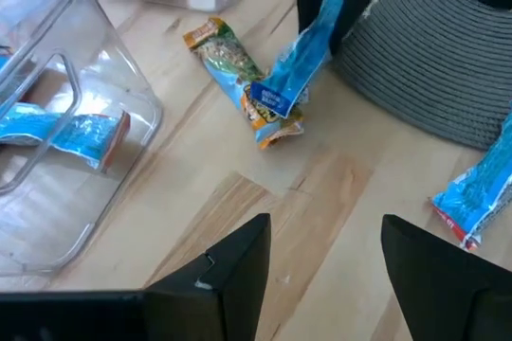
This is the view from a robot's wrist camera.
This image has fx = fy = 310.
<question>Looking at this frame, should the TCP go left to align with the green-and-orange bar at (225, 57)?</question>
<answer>Yes</answer>
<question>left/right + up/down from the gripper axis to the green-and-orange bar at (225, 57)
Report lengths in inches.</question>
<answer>left 2.6, up 2.3</answer>
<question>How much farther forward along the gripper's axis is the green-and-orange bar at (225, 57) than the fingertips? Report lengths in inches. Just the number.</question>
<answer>5.8</answer>
